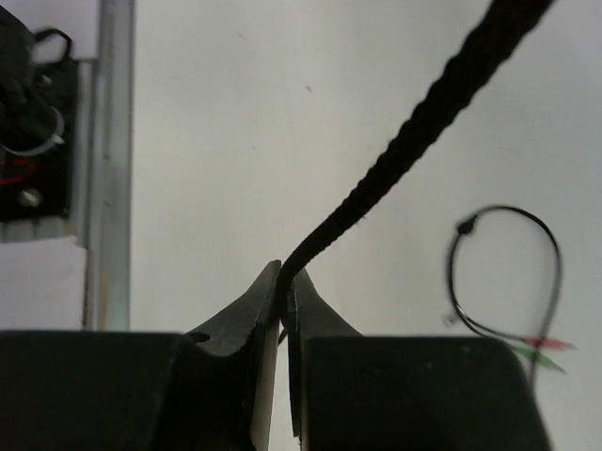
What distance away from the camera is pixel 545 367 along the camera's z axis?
337mm

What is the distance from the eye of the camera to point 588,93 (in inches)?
17.75

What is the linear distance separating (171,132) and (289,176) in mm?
146

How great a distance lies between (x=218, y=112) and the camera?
0.430 metres

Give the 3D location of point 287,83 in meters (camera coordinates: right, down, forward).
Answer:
(-0.017, -0.180, 0.447)

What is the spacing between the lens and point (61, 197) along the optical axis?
38.1cm

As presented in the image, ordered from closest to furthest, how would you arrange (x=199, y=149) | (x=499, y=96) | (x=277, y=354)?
1. (x=277, y=354)
2. (x=199, y=149)
3. (x=499, y=96)

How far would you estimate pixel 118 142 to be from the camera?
1.385 feet

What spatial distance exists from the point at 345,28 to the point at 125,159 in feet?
1.060

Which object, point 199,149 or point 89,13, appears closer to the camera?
point 199,149

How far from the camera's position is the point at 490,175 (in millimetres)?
407

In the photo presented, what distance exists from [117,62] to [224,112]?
16.7 cm

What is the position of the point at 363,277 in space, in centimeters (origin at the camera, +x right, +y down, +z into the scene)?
(6.1, 4.6, 36.4)

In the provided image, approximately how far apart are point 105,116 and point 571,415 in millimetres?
569

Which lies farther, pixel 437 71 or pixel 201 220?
pixel 437 71

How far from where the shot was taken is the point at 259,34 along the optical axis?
47.4 centimetres

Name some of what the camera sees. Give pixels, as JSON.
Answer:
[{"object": "cable", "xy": [414, 141]}]

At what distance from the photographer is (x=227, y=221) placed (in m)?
0.383
